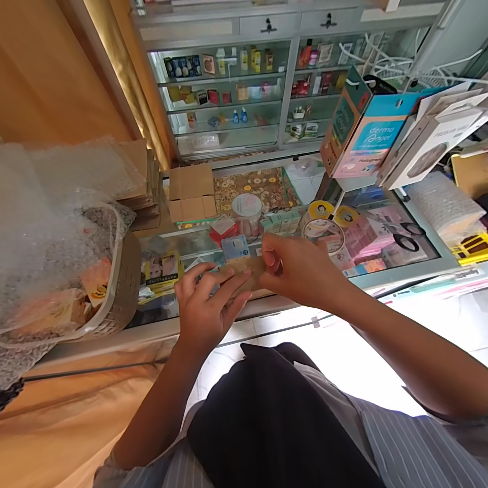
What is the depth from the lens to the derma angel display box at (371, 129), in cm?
33.7
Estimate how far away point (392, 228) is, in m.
0.421
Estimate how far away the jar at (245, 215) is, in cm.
63.3
